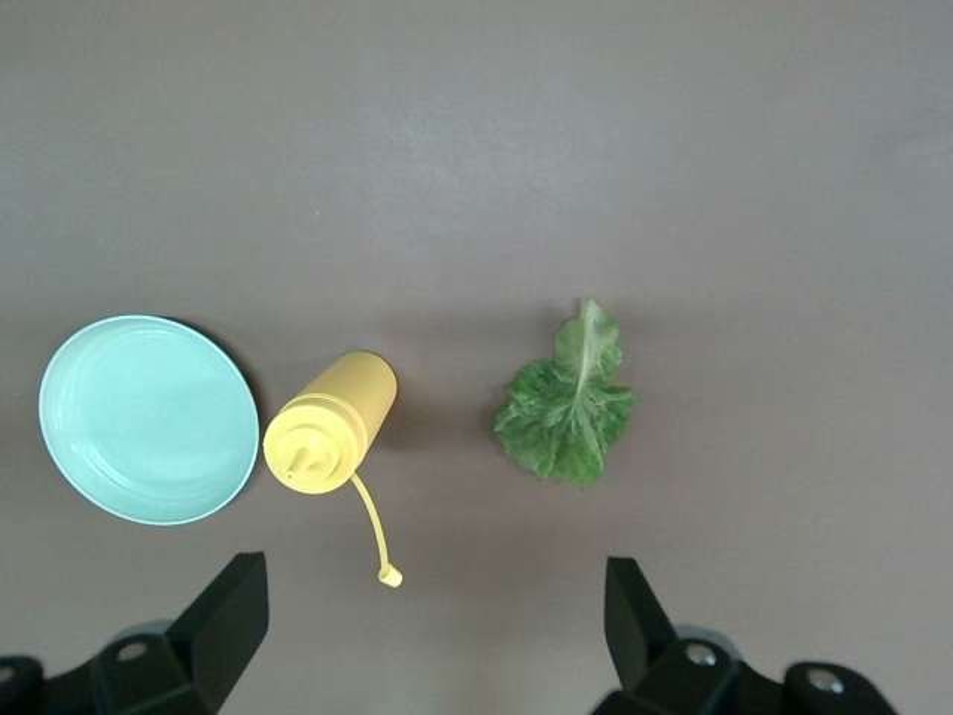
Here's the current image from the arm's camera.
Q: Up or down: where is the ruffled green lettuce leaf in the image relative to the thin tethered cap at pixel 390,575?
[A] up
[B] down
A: A
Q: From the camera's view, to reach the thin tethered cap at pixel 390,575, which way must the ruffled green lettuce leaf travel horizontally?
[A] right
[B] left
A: B
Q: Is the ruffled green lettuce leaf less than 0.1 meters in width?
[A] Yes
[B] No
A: B
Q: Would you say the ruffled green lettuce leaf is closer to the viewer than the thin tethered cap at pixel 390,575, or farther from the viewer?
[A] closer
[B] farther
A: B
